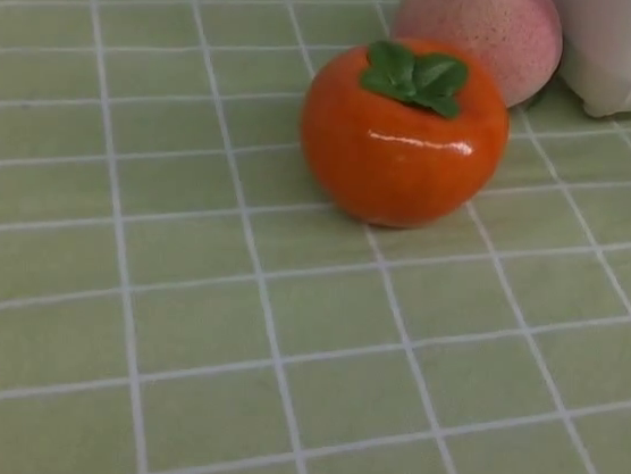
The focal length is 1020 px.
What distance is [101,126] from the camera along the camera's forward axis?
16.74 inches

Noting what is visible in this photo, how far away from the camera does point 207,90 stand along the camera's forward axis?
1.480 feet

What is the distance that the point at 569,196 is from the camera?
0.42m

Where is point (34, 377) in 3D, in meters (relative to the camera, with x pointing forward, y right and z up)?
(0.331, -0.086, -0.043)

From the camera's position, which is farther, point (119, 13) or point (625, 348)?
point (119, 13)

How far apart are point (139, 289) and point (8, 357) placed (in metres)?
0.05

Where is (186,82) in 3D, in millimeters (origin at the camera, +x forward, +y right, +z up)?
(454, -56, 68)

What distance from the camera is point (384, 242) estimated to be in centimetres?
39.0

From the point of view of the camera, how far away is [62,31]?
0.47 metres

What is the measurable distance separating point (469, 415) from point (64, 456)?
0.12 metres

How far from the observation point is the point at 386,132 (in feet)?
1.19

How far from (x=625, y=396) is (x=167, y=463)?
15.2 centimetres

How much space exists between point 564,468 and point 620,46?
0.20 metres

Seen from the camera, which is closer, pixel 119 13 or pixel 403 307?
pixel 403 307

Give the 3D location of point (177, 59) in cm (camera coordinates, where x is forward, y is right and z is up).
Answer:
(46.7, -6.2, 8.0)

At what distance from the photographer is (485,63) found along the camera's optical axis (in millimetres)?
415

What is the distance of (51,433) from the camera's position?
1.039 ft

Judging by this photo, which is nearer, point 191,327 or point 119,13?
point 191,327

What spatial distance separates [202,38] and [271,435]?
225 millimetres

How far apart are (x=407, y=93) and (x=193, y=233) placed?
94mm

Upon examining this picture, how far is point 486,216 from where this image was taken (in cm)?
40.6
